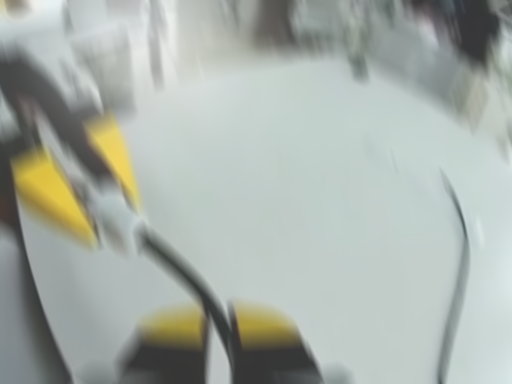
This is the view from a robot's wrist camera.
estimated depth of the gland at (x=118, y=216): 0.110 metres
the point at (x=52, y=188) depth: 0.100 metres
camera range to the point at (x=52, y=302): 0.219 metres
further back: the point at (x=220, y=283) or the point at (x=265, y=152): The point at (x=265, y=152)
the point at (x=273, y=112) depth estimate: 0.552 metres
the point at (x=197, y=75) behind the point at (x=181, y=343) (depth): 0.569 metres
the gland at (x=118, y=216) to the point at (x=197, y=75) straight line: 0.621 metres
